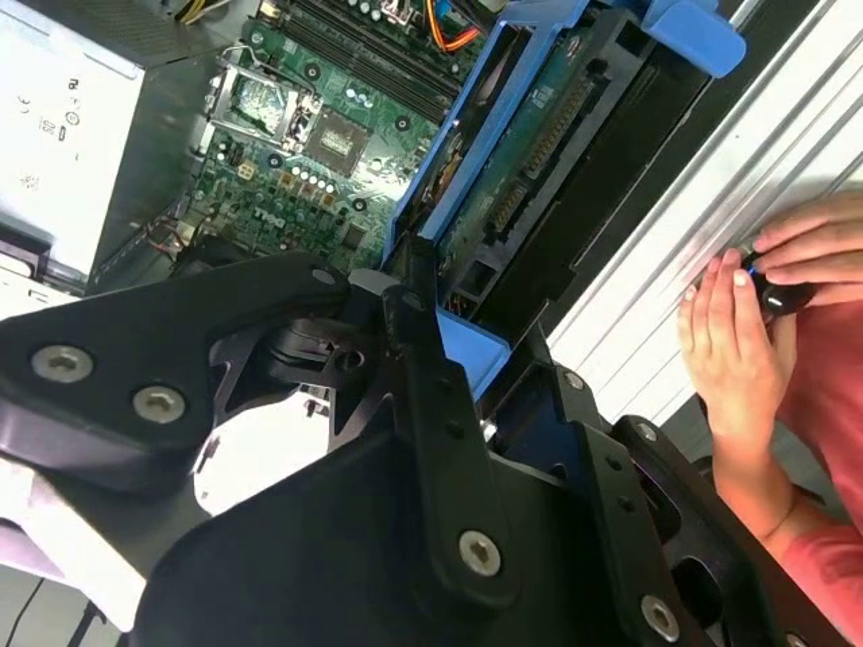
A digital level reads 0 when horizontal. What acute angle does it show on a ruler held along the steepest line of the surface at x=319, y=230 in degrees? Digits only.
5

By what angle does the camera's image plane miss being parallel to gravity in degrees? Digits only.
56

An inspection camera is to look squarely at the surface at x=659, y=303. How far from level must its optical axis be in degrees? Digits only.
90

